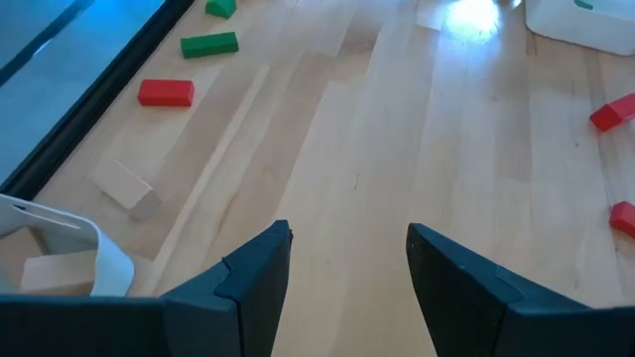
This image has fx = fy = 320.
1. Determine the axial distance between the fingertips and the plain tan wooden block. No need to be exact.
20 centimeters
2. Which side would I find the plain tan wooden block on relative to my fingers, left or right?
left
